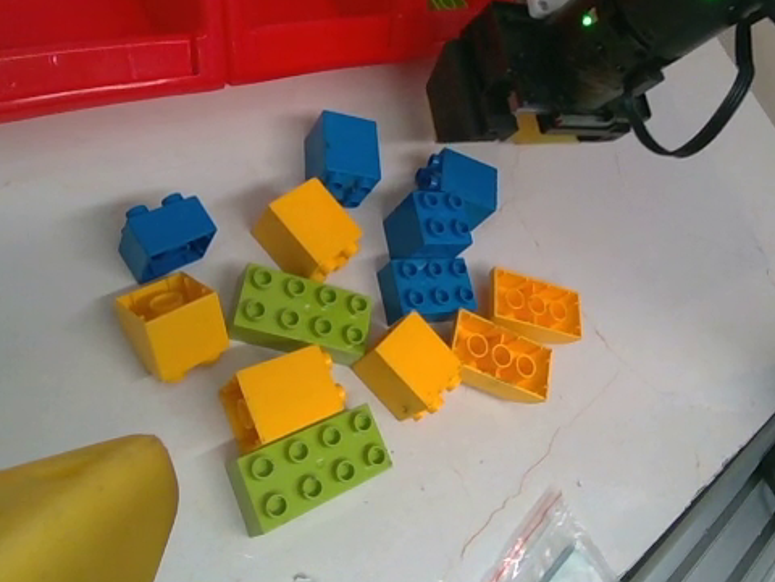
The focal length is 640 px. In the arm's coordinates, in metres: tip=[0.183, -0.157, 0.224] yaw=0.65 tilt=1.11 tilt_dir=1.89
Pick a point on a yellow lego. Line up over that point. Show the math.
Yellow lego: at (171, 319)
Spot straight below the gripper: (193, 567)
Offset right in the image: about -0.033 m
Offset up in the image: about 0.087 m
Image right, in the arm's axes = (cos(yaw), sin(yaw)) = (cos(0.65), sin(0.65)) = (0.796, 0.605)
Image up, in the arm's axes = (-sin(yaw), cos(yaw)) = (-0.605, 0.796)
Move = offset right * image right + offset up * image up = -0.033 * (0.796, 0.605) + 0.087 * (-0.605, 0.796) = (-0.079, 0.049) m
Target = tip + move = (0.183, -0.157) + (-0.079, 0.049) = (0.104, -0.108) m
Distance to move = sqrt((-0.079)^2 + 0.049^2) = 0.093 m
Already lined up (within 0.02 m)? 0.093 >= 0.02, so no
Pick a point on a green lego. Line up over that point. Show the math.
Green lego: at (281, 480)
Spot straight below the gripper: (193, 567)
Offset right in the image: about 0.024 m
Offset up in the image: about 0.031 m
Image right, in the arm's axes = (cos(yaw), sin(yaw)) = (cos(0.65), sin(0.65)) = (0.796, 0.605)
Image up, in the arm's axes = (-sin(yaw), cos(yaw)) = (-0.605, 0.796)
Move = offset right * image right + offset up * image up = 0.024 * (0.796, 0.605) + 0.031 * (-0.605, 0.796) = (0.000, 0.039) m
Target = tip + move = (0.183, -0.157) + (0.000, 0.039) = (0.183, -0.118) m
Distance to move = sqrt(0.000^2 + 0.039^2) = 0.039 m
Already lined up (within 0.02 m)? 0.039 >= 0.02, so no
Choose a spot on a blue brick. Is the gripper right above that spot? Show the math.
Blue brick: at (167, 238)
Spot straight below the gripper: (193, 567)
Offset right in the image: about -0.043 m
Offset up in the image: about 0.120 m
Image right, in the arm's axes = (cos(yaw), sin(yaw)) = (cos(0.65), sin(0.65)) = (0.796, 0.605)
Image up, in the arm's axes = (-sin(yaw), cos(yaw)) = (-0.605, 0.796)
Move = offset right * image right + offset up * image up = -0.043 * (0.796, 0.605) + 0.120 * (-0.605, 0.796) = (-0.107, 0.070) m
Target = tip + move = (0.183, -0.157) + (-0.107, 0.070) = (0.076, -0.087) m
Distance to move = sqrt((-0.107)^2 + 0.070^2) = 0.128 m
Lined up (within 0.02 m)? 0.128 >= 0.02, so no
